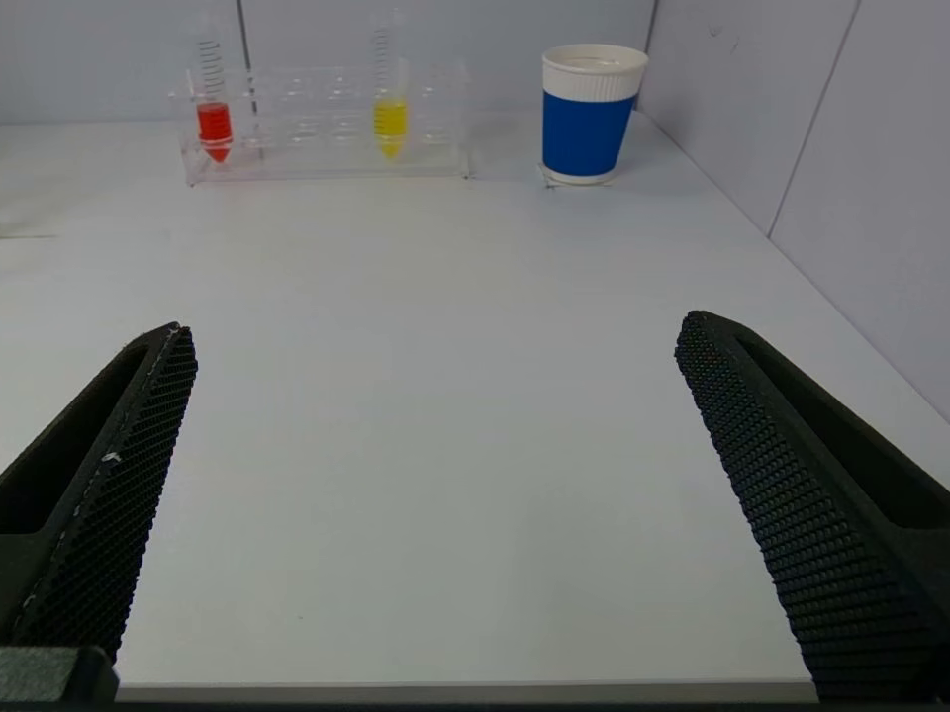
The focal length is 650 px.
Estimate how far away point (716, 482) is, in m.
0.278
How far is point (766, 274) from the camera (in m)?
0.411
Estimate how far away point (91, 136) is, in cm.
64.9
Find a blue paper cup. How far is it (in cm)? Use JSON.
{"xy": [595, 72], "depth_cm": 45.6}
